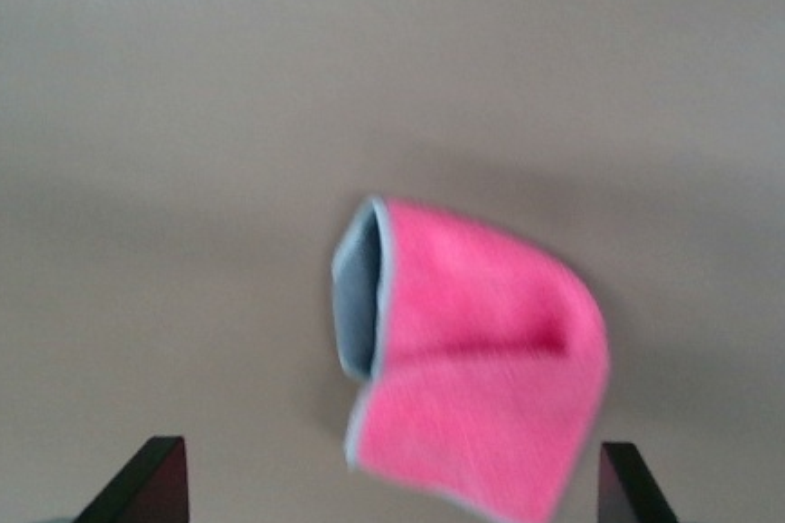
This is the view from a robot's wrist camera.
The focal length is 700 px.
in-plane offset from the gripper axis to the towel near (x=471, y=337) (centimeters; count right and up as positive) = (2.5, -2.8)
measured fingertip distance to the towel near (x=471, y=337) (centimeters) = 17.9
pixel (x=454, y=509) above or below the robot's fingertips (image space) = below
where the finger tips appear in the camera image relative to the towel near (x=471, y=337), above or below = below
